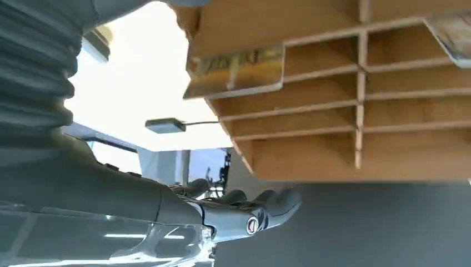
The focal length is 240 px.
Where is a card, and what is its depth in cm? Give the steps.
Pixel: (236, 73)
Edge pixels: (191, 80), (282, 63)
Size in pixels = sqrt((282 - 191)**2 + (80 - 63)**2) = 93 px
Real size ~ 5.2 cm
Distance from the camera = focal length * real size / size in pixels = 240 * 5.2 / 93 = 13.4 cm
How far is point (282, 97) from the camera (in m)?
0.177
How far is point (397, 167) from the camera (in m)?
0.203
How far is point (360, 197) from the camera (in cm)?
26.5
